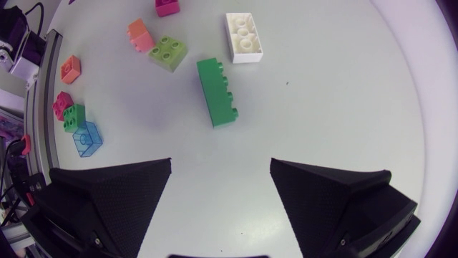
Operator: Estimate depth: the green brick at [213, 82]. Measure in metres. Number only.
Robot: 0.142
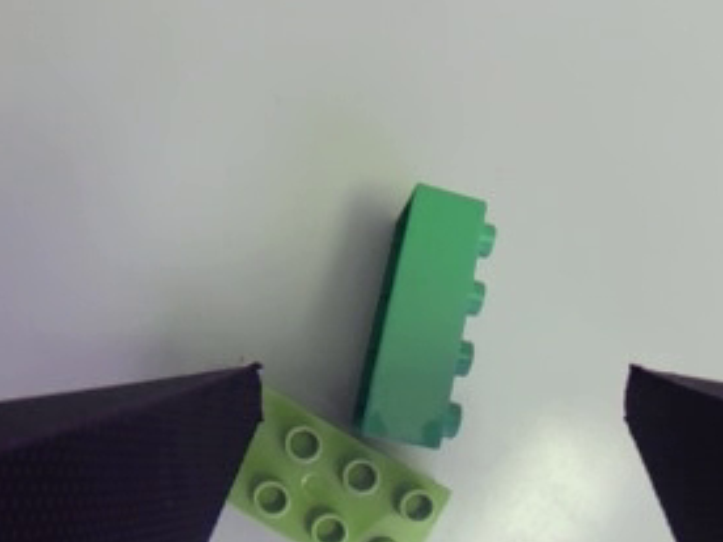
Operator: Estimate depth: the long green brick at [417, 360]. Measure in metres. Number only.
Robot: 0.136
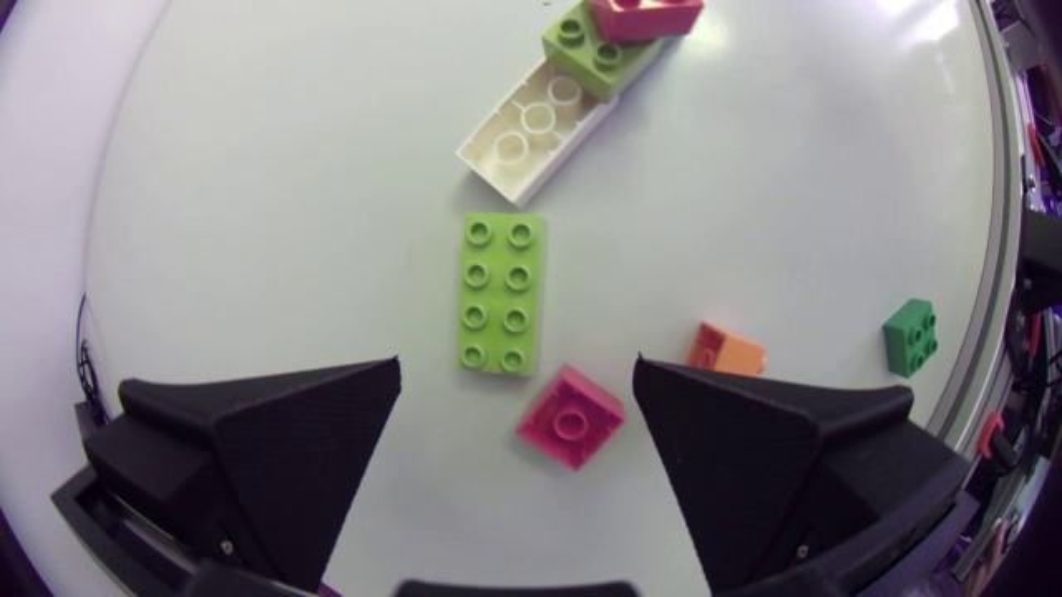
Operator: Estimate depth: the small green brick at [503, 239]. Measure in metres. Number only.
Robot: 0.143
